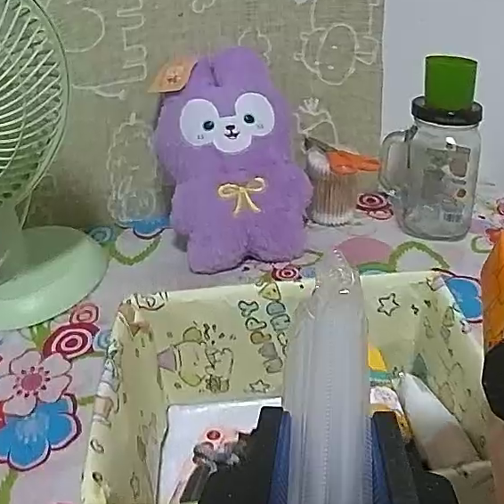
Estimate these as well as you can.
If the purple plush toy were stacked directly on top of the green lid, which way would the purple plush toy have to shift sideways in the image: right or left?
right
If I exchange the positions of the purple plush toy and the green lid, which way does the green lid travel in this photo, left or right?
left
